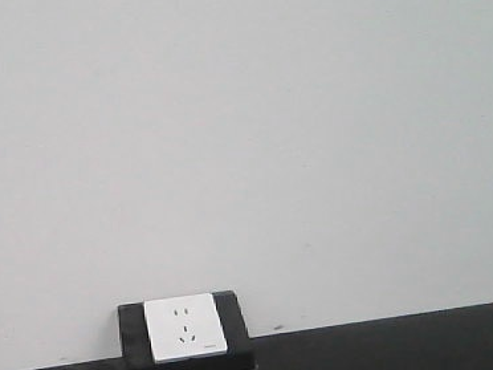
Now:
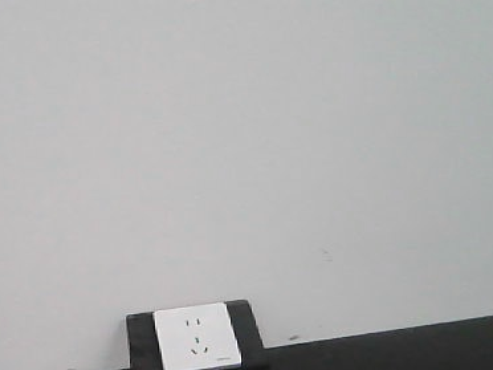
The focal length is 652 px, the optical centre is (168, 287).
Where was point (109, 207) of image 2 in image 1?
[100, 202]
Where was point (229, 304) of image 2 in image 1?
[216, 294]
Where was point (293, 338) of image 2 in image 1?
[277, 328]
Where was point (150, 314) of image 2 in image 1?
[140, 305]
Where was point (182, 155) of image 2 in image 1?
[170, 152]
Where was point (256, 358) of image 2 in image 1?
[241, 346]
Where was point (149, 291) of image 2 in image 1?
[137, 281]
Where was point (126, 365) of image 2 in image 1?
[118, 353]
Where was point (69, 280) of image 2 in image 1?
[62, 272]
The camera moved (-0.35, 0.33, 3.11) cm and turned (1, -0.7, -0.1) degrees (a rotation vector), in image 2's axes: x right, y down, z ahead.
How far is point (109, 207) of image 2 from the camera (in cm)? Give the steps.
In image 1: (100, 202)
Lens distortion: small
Corrected for the turn = (100, 202) rotated by (-1, 0.7, 0.1) degrees = (108, 214)
Shift in y = 214 - 207 = 7 px, too small to triangulate
Estimated depth ≈ 72.2 cm
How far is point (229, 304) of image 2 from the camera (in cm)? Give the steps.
In image 1: (216, 294)
Lens distortion: small
Corrected for the turn = (216, 294) rotated by (-1, 0.7, 0.1) degrees = (224, 305)
Shift in x = 224 - 229 = -5 px, too small to triangulate
Estimated depth ≈ 76.5 cm
